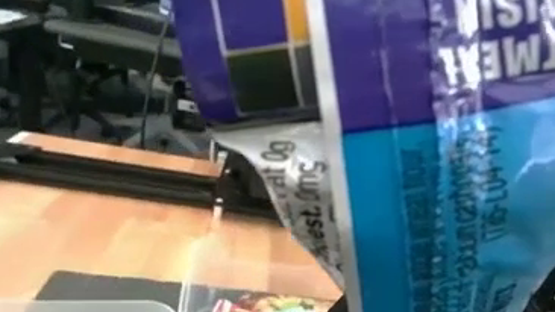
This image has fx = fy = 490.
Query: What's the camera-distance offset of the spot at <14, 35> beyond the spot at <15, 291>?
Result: about 124 cm
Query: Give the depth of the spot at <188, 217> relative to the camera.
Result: about 68 cm
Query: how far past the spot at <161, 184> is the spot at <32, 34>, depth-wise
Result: about 110 cm
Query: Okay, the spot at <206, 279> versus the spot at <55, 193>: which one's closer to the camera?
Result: the spot at <206, 279>
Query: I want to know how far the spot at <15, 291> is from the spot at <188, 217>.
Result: about 23 cm
